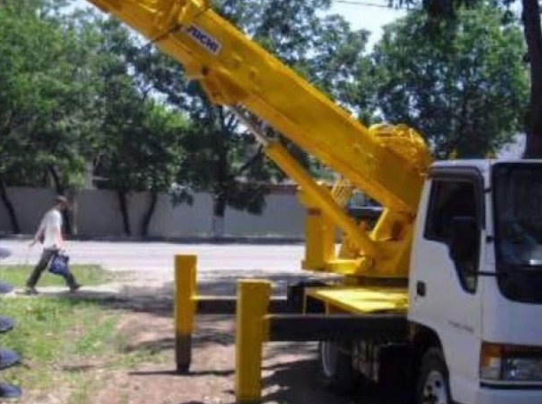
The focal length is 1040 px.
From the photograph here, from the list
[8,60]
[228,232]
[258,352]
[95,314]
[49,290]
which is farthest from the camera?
[228,232]

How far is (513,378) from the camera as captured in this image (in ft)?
22.2

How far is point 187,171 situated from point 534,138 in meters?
32.6

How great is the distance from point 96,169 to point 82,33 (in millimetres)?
6825

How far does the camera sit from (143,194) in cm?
4945

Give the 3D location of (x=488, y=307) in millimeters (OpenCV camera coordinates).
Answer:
(1440, 698, 6858)

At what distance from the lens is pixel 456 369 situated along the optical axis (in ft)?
23.8

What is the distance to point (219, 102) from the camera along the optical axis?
33.8ft

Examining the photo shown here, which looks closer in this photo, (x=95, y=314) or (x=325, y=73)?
(x=95, y=314)

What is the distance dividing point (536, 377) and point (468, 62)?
37.0 meters

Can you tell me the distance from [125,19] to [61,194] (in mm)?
37879

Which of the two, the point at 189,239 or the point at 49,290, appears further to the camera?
the point at 189,239

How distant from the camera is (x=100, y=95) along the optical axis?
46647mm

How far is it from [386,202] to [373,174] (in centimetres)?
32

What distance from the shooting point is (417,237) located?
834cm

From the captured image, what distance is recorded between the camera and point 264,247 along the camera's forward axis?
139 ft

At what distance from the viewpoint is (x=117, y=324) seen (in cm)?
1481

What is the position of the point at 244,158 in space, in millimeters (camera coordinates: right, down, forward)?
(-1203, -2003, 47963)

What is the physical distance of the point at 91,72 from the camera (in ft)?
153

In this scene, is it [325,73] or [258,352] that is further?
[325,73]

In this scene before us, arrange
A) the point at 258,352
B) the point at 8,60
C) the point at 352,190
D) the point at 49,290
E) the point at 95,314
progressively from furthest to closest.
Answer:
the point at 8,60, the point at 49,290, the point at 95,314, the point at 352,190, the point at 258,352

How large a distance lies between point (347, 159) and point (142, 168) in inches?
1476

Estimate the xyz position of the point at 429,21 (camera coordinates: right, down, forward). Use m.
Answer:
(2.62, -2.98, 17.08)
